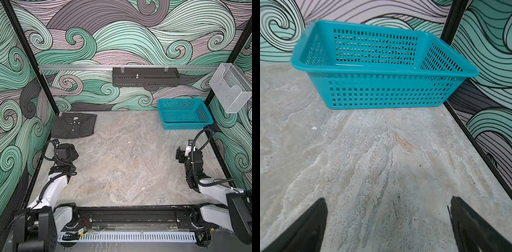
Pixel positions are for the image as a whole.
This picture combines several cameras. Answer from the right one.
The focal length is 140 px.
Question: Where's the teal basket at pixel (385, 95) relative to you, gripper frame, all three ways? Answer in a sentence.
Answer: Go 0.001 meters to the right, 0.003 meters up and 0.230 meters forward.

